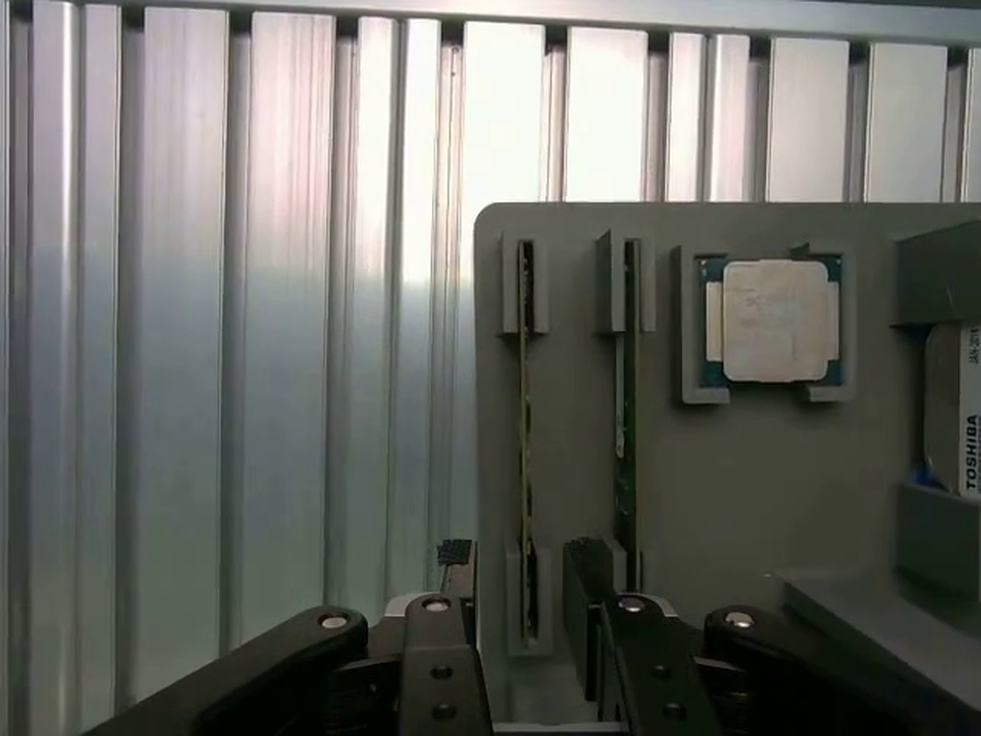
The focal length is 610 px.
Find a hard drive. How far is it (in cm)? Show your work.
Pixel: (957, 413)
Edge pixels: (951, 325), (951, 489)
Size in the image = 489 - 325 = 164 px
True size ≈ 5.8 cm
Depth = focal length × true size / size in the image = 610 × 5.8 / 164 = 21.6 cm
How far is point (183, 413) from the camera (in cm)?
23.0
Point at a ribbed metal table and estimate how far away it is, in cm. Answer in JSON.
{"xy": [230, 385], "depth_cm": 23.0}
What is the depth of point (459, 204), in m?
0.23
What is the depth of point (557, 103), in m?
0.23
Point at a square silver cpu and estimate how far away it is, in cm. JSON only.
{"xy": [771, 319], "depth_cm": 21.4}
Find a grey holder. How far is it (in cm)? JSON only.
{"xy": [738, 492], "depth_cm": 22.8}
